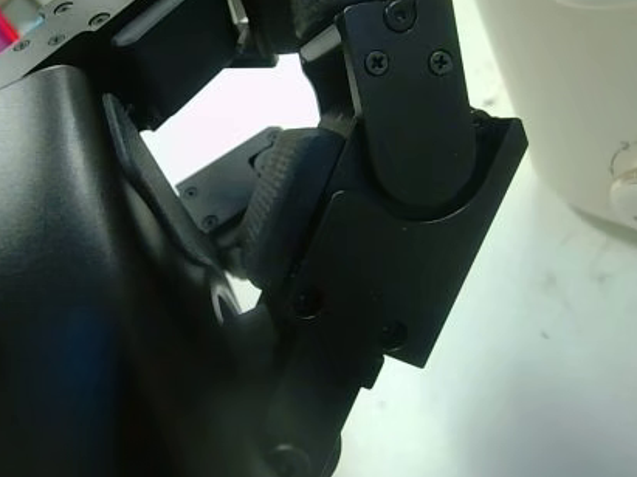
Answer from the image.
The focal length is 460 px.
**What distance separates pixel (461,434) from pixel (578,383) in millimeters? Just the number.**
47

**Tell me the distance from the viewpoint to pixel (352,448). In millimeters, please. Just the number.**
217

**Range to pixel (578,383) in millimeters? Just the number.**
188

**Give me the range from the camera to pixel (436,456). In millimeters, please. Just the number.**
198

**Camera-to-pixel (454,384) range in millimeters? Just the number.**
209

**Along the viewing direction, how far away is pixel (461,434) in millimeters? Just the number.**
198

